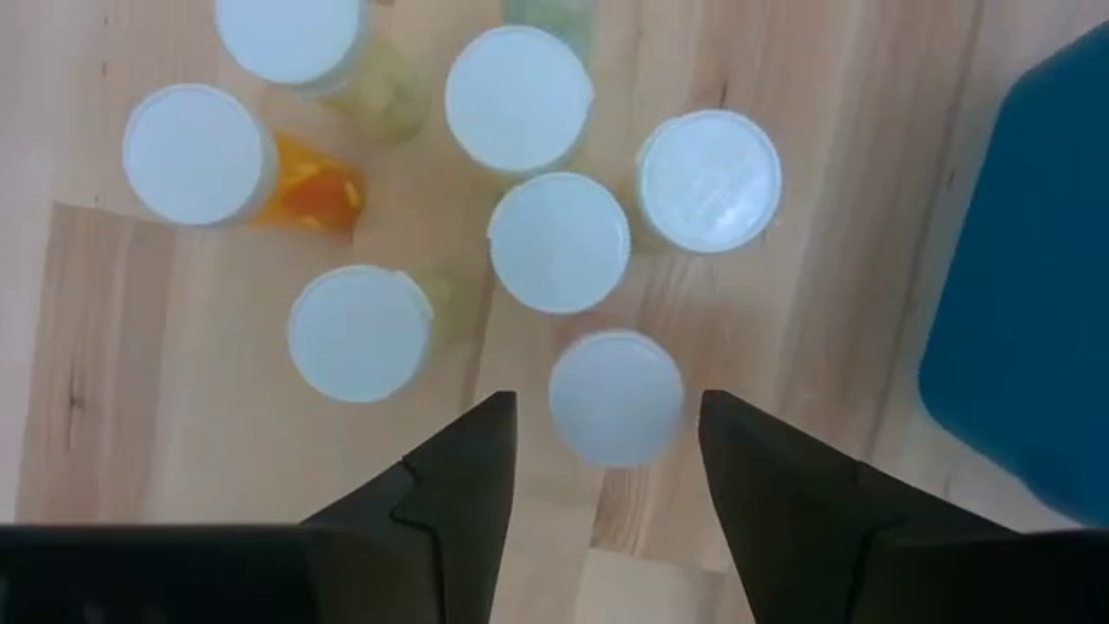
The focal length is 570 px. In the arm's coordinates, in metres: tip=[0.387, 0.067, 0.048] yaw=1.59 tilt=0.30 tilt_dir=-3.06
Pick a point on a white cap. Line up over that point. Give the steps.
White cap: pixel (711, 165)
Going straight down, the gripper lands at: (613, 411)
Gap right in the image: about 0.018 m
Gap up in the image: about 0.047 m
Image right, in the arm's axes = (cos(yaw), sin(yaw)) = (cos(1.59), sin(1.59)) = (-0.019, 1.000)
Image up, in the arm's axes = (-sin(yaw), cos(yaw)) = (-1.000, -0.019)
Move = gap right * image right + gap up * image up = 0.018 * (-0.019, 1.000) + 0.047 * (-1.000, -0.019) = (-0.047, 0.017) m
Goal = tip + move = (0.387, 0.067) + (-0.047, 0.017) = (0.340, 0.084) m
Length of the move = sqrt((-0.047)^2 + 0.017^2) = 0.050 m
Lined up to begin with (within 0.02 m)? 0.050 >= 0.02, so no
